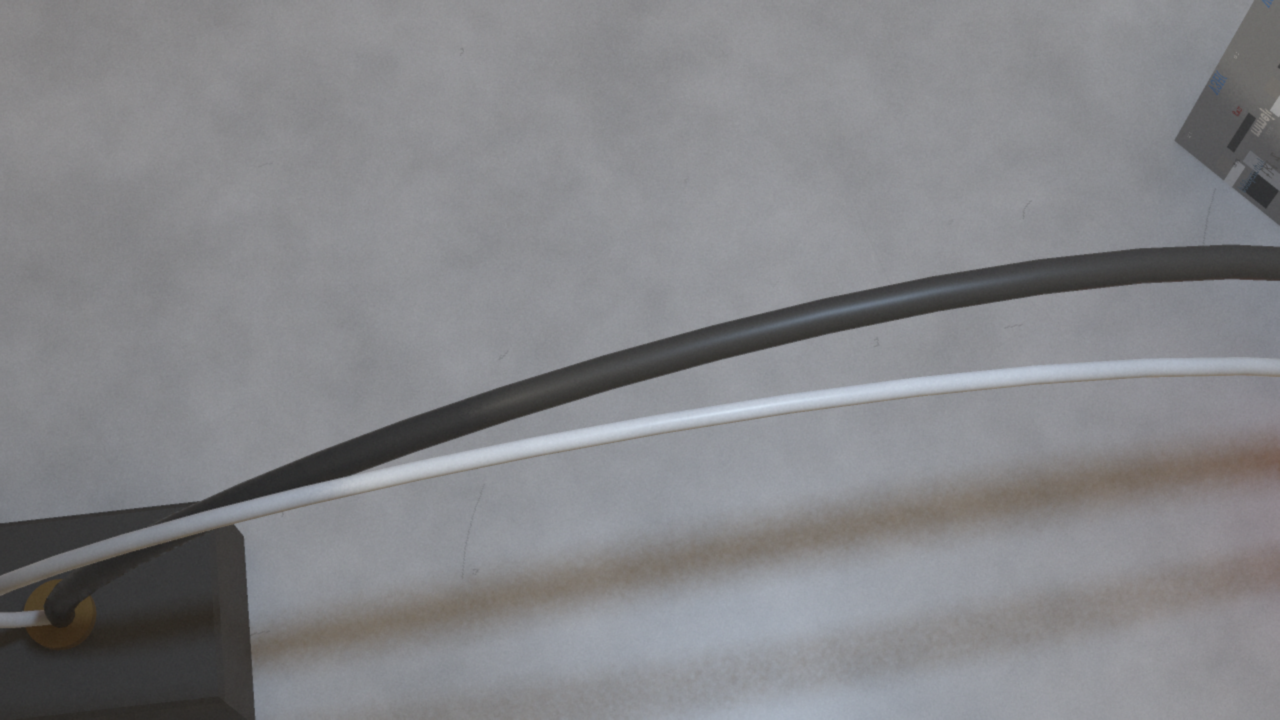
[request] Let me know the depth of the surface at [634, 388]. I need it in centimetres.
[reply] 84.3
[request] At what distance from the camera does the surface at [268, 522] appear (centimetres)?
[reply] 82.9
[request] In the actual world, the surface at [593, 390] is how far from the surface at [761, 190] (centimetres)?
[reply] 29.4
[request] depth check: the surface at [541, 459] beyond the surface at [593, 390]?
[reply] Yep.
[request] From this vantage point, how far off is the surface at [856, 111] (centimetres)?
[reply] 87.5
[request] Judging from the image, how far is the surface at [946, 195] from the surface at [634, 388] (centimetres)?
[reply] 14.4
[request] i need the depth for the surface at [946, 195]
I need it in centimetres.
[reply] 86.5
